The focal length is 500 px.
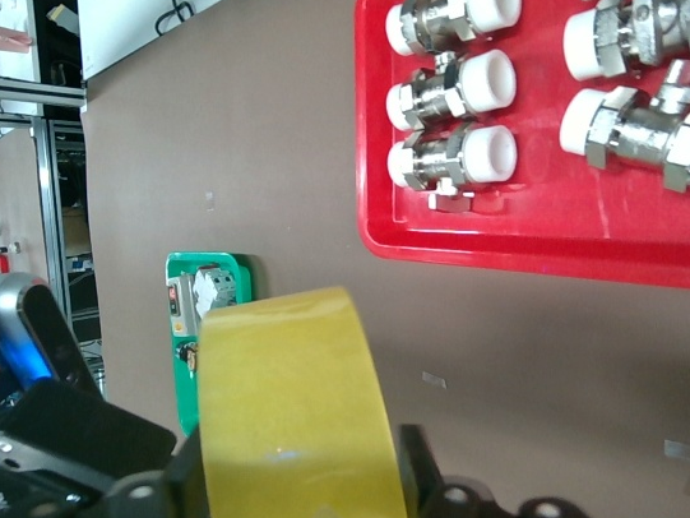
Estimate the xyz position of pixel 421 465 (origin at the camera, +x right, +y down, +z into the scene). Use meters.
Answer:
(0.020, 0.054, 0.127)

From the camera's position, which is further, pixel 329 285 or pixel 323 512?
pixel 329 285

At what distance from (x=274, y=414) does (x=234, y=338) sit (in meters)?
0.028

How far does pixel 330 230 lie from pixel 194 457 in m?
0.444

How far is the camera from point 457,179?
0.383 meters

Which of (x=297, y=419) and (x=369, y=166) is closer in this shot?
(x=297, y=419)

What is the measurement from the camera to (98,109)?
3.834 feet

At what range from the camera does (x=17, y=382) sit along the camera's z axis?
28.8 cm

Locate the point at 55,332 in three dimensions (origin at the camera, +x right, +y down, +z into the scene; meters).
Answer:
(-0.179, 0.046, 0.303)

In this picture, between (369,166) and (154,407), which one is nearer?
(369,166)

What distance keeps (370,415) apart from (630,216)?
272 mm

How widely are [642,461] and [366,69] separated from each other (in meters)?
0.389

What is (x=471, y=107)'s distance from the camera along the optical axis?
372 mm

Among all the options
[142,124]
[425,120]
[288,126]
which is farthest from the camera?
[142,124]

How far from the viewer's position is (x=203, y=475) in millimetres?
136

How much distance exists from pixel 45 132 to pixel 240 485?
1.980 m

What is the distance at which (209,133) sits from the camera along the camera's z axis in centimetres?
76.5

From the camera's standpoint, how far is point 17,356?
28.5 cm

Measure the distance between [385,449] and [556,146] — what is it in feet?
0.978

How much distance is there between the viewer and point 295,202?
0.614 m

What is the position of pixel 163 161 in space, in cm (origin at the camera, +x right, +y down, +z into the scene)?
(-33.2, -17.9, 90.6)

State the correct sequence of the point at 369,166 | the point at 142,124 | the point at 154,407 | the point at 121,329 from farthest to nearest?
1. the point at 121,329
2. the point at 154,407
3. the point at 142,124
4. the point at 369,166

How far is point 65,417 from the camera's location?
20.4 centimetres
